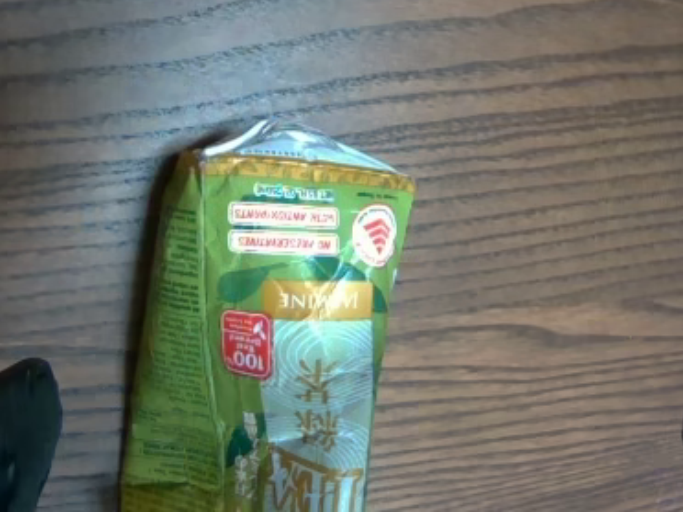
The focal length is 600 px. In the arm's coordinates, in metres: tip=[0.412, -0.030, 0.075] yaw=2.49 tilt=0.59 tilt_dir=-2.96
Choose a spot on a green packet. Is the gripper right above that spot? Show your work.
Green packet: at (283, 221)
Spot straight below the gripper: (286, 333)
Gap right in the picture ≈ 0.000 m
Gap up in the picture ≈ 0.024 m
Picture right, in the arm's axes = (cos(yaw), sin(yaw)) = (cos(2.49), sin(2.49)) = (-0.795, 0.606)
Picture up, in the arm's axes = (-sin(yaw), cos(yaw)) = (-0.606, -0.795)
Move = gap right × picture right + gap up × picture up = 0.000 × (-0.795, 0.606) + 0.024 × (-0.606, -0.795) = (-0.015, -0.019) m
Target = tip + move = (0.412, -0.030) + (-0.015, -0.019) = (0.397, -0.049) m
Distance to move = √((-0.015)² + (-0.019)²) = 0.024 m
Lined up (within 0.02 m)? 0.024 ≥ 0.02, so no
